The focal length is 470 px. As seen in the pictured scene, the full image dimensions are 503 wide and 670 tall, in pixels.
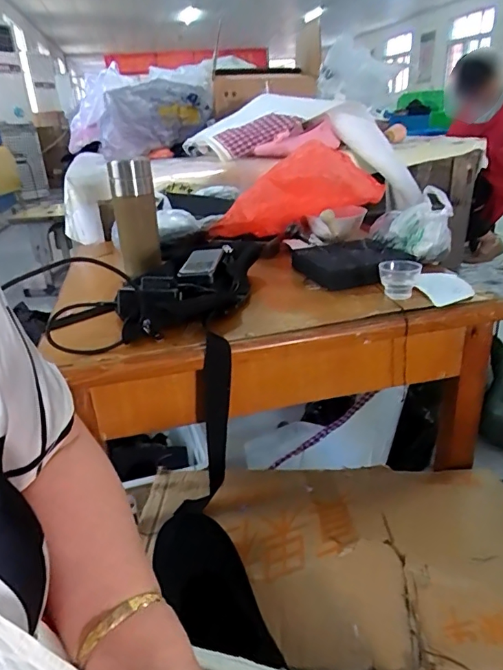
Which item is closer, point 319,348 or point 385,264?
point 319,348

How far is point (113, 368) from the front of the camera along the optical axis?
0.537 meters

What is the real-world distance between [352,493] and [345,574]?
0.464ft

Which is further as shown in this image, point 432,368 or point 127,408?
point 432,368

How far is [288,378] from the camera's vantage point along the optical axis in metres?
0.616

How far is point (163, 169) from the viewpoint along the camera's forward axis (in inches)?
43.22

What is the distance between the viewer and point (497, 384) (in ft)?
4.063

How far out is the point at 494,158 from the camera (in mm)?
2091

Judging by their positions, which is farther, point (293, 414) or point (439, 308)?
point (293, 414)

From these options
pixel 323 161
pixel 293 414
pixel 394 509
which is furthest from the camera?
pixel 293 414

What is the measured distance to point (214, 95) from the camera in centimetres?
140.0

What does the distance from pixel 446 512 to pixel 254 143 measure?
2.893ft

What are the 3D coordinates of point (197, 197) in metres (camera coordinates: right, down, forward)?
(-0.116, -0.297, 1.021)

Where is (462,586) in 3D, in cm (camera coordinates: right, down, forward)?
(24.9, 29.7, 55.8)

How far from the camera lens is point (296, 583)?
22.69 inches

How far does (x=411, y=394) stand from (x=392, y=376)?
0.617 metres

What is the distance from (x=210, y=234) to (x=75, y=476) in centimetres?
68.8

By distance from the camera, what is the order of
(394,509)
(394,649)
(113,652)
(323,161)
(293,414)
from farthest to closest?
(293,414), (323,161), (394,509), (394,649), (113,652)

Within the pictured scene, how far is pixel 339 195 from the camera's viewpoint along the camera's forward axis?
865 millimetres

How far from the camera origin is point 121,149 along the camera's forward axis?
4.370ft

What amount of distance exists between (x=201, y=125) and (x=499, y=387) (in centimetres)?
111.6

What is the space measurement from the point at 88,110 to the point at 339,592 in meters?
1.673

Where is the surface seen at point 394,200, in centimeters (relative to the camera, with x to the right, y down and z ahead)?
(36.3, -34.0, 119.9)
